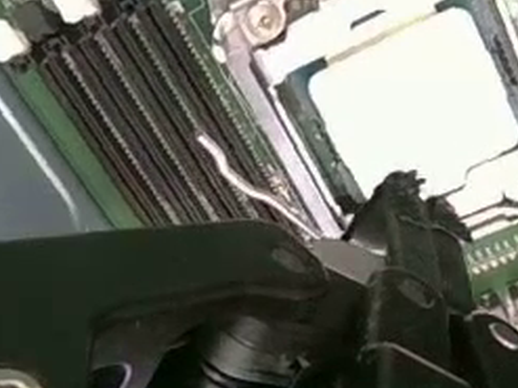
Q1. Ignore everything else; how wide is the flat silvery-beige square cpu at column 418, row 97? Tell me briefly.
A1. 1.7 in wide.

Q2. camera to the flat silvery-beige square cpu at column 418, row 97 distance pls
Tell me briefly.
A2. The camera is 8.0 in from the flat silvery-beige square cpu at column 418, row 97.

